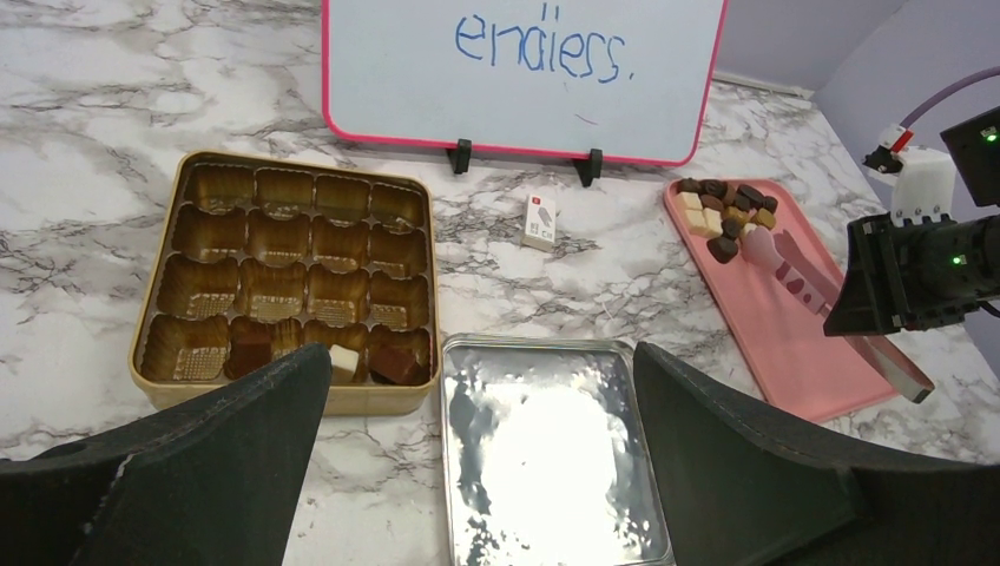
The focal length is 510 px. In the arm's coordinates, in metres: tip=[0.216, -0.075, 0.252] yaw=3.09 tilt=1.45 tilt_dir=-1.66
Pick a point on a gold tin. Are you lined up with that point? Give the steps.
Gold tin: at (296, 254)
Spot straight below the gripper: (375, 503)
Error right in the image ≈ -0.086 m
Error up in the image ≈ 0.173 m
Image right, in the arm's axes = (cos(yaw), sin(yaw)) = (cos(3.09), sin(3.09)) = (-0.999, 0.052)
Image up, in the arm's axes = (-sin(yaw), cos(yaw)) = (-0.052, -0.999)
Move = error right · image right + error up · image up = -0.086 · (-0.999, 0.052) + 0.173 · (-0.052, -0.999) = (0.077, -0.177) m
Target = tip + move = (0.216, -0.075) + (0.077, -0.177) = (0.293, -0.252) m
Distance to move = √(0.077² + (-0.177)²) = 0.193 m
Lined up (within 0.02 m)? 0.193 ≥ 0.02, so no
